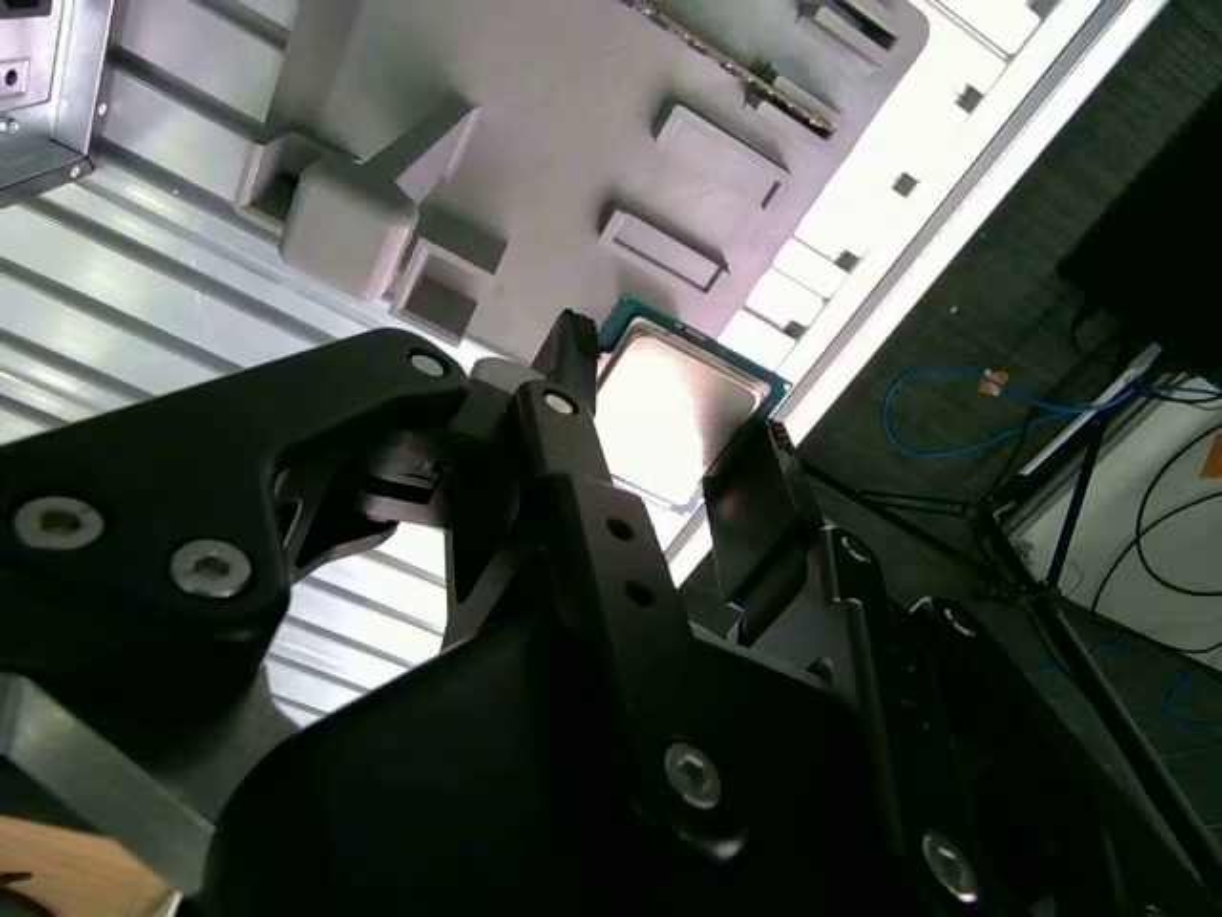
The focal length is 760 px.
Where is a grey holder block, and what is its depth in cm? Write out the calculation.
Position in the image: (707, 148)
Endpoints: (661, 121), (777, 192)
Span in the image = sqrt((777 - 661)^2 + (192 - 121)^2) = 136 px
True span ≈ 5.7 cm
Depth = focal length * true span / span in the image = 760 * 5.7 / 136 = 31.9 cm
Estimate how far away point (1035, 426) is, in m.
1.356
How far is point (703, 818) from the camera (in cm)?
6.2
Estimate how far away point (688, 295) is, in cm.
35.0
